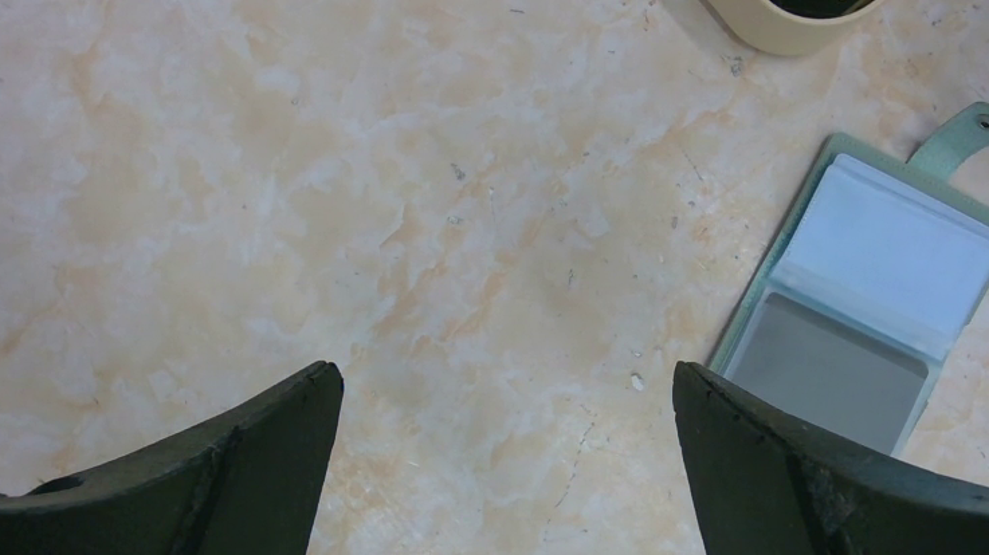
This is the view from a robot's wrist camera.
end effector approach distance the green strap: 14.8 centimeters
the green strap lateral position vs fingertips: right 21.5 centimeters
